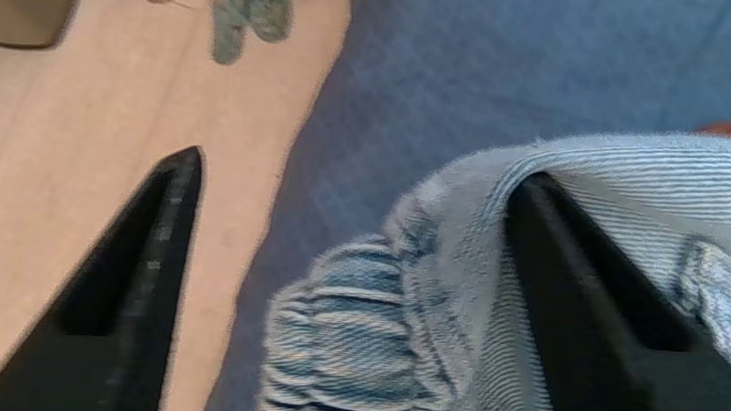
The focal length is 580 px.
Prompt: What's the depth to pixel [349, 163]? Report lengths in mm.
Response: 229 mm

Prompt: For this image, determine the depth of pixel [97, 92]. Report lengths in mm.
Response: 914 mm

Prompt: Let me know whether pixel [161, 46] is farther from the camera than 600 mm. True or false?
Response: true

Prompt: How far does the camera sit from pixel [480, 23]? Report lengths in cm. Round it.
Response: 23 cm

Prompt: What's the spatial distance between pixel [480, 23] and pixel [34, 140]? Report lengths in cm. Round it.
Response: 89 cm

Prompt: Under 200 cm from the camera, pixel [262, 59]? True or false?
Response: true

